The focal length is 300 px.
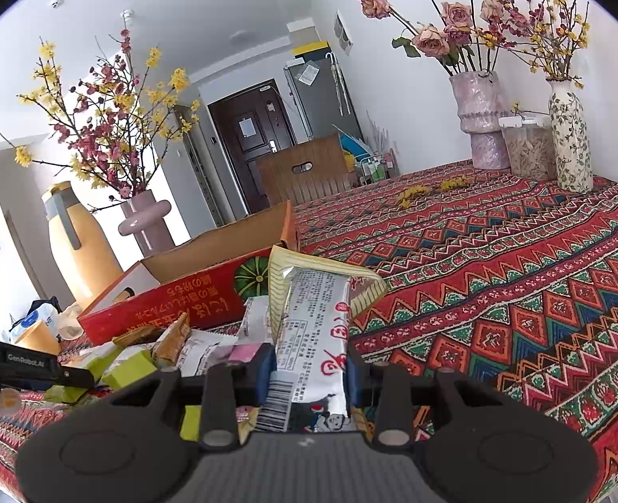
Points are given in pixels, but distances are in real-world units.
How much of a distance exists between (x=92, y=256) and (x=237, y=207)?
13.323ft

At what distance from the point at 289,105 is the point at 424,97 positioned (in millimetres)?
3585

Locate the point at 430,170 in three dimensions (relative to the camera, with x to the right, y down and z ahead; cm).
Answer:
(32.2, -21.9, 73.0)

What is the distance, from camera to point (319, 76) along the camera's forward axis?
2758mm

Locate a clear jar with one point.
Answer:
[527, 150]

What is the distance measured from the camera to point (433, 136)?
1243 millimetres

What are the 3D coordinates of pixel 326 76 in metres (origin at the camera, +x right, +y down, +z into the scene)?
(0.178, -1.842, 2.756)

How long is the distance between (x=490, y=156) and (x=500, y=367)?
1.961 ft

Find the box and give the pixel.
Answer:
(178,303)

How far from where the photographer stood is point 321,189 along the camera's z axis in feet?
4.285

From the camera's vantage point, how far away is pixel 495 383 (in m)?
0.144

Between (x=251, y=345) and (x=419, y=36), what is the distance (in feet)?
1.944

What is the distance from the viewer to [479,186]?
49.8 cm

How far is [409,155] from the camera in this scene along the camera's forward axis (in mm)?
1701

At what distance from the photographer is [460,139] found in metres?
0.983

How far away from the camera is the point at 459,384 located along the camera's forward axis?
74 mm

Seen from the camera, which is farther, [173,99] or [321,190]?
[321,190]

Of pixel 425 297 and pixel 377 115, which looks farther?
pixel 377 115

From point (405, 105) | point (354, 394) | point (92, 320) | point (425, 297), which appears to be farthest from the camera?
point (405, 105)
